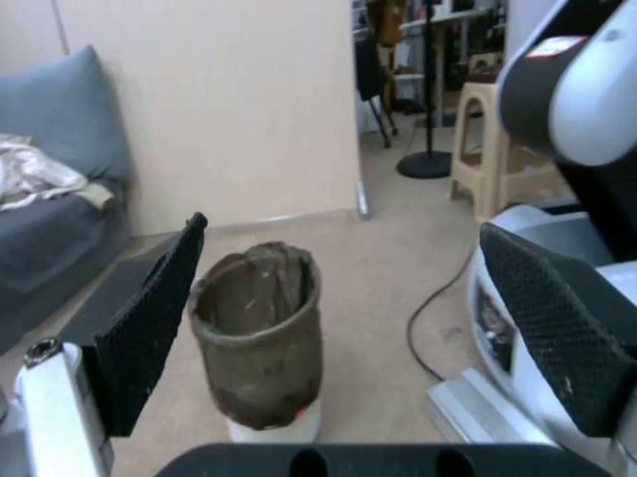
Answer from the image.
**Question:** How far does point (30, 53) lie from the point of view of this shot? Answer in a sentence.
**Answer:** Point (30, 53) sits about 1.4 metres away.

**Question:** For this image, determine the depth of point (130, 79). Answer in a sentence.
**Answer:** That's 1.4 metres.

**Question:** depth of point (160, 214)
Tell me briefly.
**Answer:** Somewhere near 1.6 metres.

